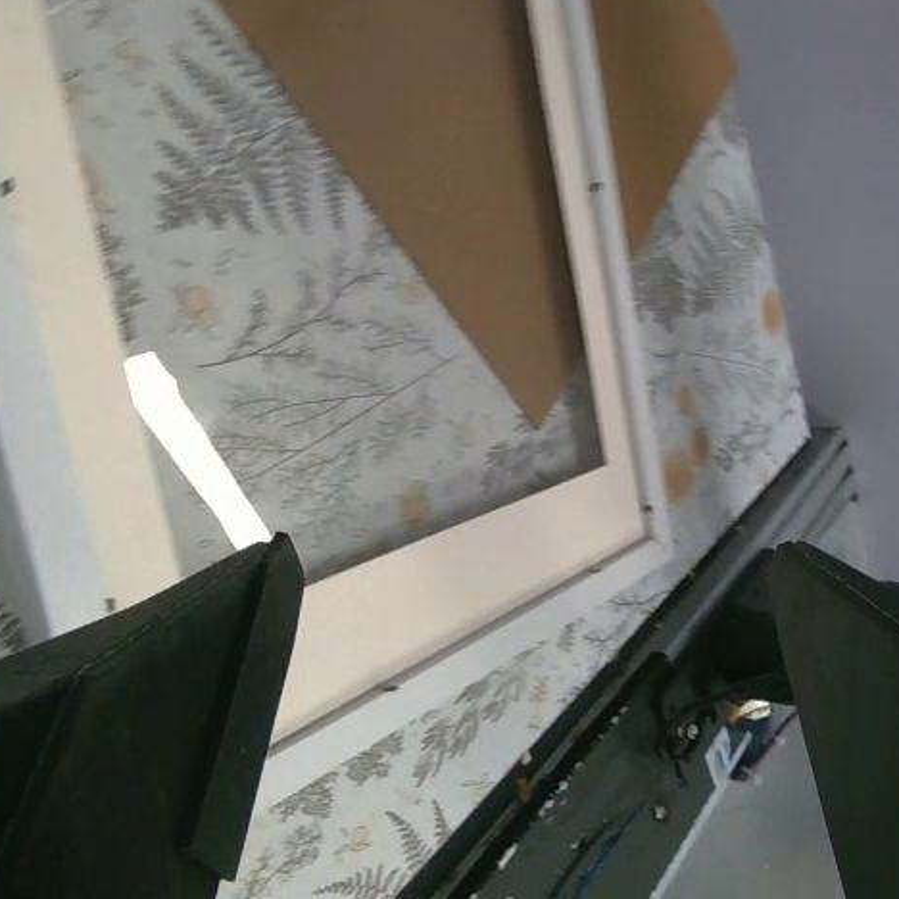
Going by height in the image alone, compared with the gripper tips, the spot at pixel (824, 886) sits lower.
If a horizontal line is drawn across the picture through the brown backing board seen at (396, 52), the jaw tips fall below it.
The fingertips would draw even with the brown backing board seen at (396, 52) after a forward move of 31.4cm.
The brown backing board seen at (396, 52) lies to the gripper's left.
